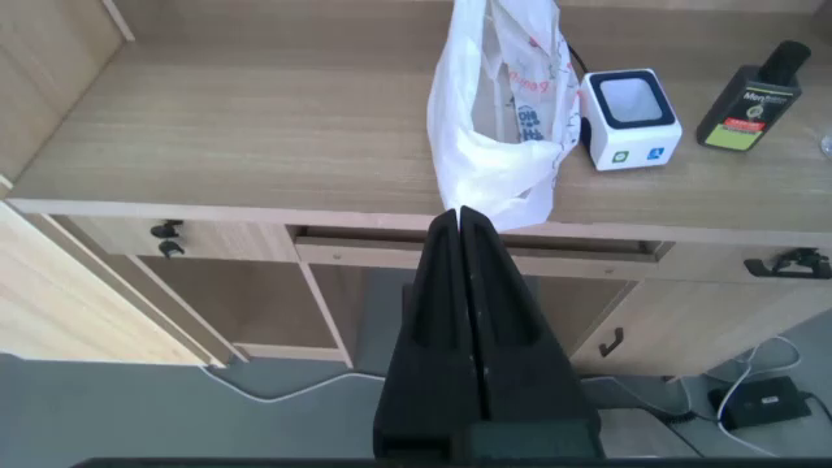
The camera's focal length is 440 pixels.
how wide would u say the small dark bottle is
(a) 4.6 centimeters (b) 7.3 centimeters (c) 2.8 centimeters
Answer: (b)
the depth at the small dark bottle?
(a) 25.0 centimeters (b) 50.7 centimeters (c) 35.6 centimeters (d) 17.5 centimeters
Answer: (b)
depth of the bag
(a) 120.8 centimeters (b) 15.4 centimeters (c) 30.5 centimeters (d) 60.8 centimeters
Answer: (d)
